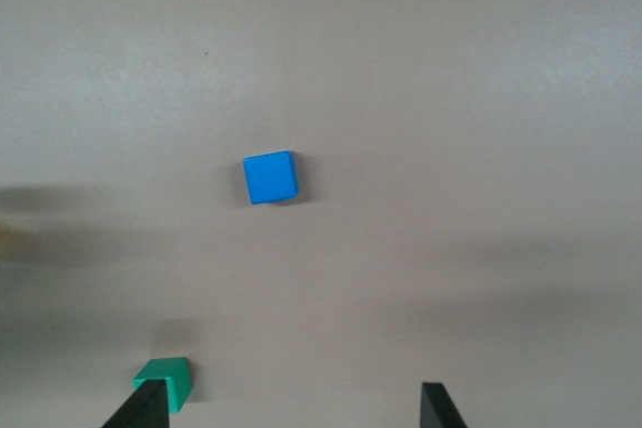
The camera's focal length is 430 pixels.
Operator: How far in front of the end effector tip, along its axis, is the blue block seen at 271,173?
Options: 79.5 centimetres | 129.3 centimetres | 30.1 centimetres | 48.9 centimetres
Robot: 30.1 centimetres
Operator: Does the extended centerline of the gripper come within 4 centimetres of the blue block seen at 271,173?
Options: No | Yes
Robot: No
Operator: What's the remaining forward stroke to the green cube?
Options: 12.7 centimetres | 35.0 centimetres | 58.1 centimetres | 21.1 centimetres
Robot: 35.0 centimetres
